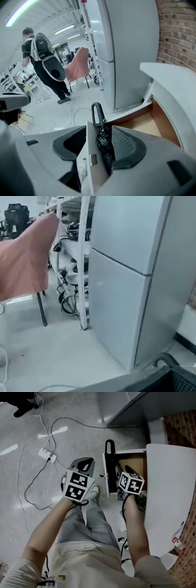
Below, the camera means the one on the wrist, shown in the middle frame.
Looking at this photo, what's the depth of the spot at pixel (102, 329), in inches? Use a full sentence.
The spot at pixel (102, 329) sits 38.5 in from the camera.
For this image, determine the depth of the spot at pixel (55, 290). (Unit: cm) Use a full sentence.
Seen from the camera, the spot at pixel (55, 290) lies at a depth of 182.0 cm.
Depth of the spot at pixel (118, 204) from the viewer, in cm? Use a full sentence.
From the lens, the spot at pixel (118, 204) is about 56.5 cm away.
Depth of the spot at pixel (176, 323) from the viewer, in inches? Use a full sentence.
From the lens, the spot at pixel (176, 323) is about 36.5 in away.
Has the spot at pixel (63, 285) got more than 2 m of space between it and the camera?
no
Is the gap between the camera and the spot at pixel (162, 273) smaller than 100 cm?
yes
